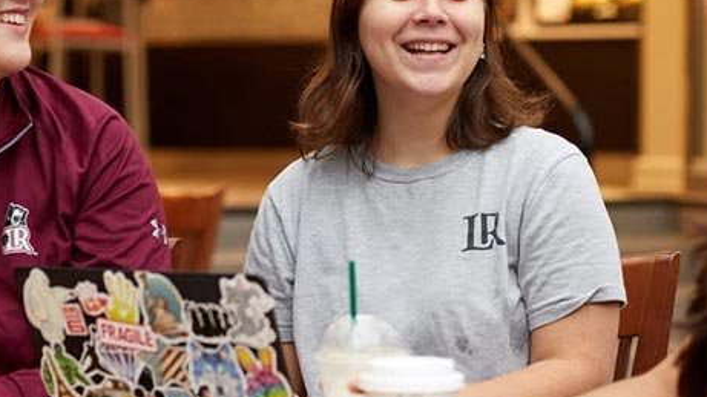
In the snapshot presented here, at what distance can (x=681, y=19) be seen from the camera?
966 cm

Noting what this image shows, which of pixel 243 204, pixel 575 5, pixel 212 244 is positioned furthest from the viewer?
pixel 575 5

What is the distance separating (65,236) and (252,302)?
2.03ft

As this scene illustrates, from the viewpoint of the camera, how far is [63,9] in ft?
37.1

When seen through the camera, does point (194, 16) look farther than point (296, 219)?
Yes

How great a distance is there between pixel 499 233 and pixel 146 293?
68cm

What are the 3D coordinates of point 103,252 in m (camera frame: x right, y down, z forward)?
(-0.32, 0.07, 2.00)

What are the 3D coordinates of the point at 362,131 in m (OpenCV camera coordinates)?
(0.01, -0.10, 2.22)

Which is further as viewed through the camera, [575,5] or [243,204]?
[575,5]

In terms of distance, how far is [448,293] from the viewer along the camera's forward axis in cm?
205

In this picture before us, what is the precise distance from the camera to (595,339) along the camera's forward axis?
2.00 metres

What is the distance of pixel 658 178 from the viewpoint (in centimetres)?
978

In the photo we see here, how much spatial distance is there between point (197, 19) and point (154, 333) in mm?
11805

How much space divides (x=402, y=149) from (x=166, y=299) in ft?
2.39

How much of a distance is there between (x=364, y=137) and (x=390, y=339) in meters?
0.67

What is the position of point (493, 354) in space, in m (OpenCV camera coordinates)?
(0.19, 0.21, 2.06)

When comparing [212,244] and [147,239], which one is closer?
[147,239]

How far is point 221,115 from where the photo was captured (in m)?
12.3

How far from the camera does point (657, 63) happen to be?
978 cm

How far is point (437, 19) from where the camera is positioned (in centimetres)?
210

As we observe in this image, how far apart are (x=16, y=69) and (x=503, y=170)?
66 cm

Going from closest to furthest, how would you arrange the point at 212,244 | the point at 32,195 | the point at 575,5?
the point at 32,195 < the point at 212,244 < the point at 575,5

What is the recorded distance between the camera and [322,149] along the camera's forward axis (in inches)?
86.8
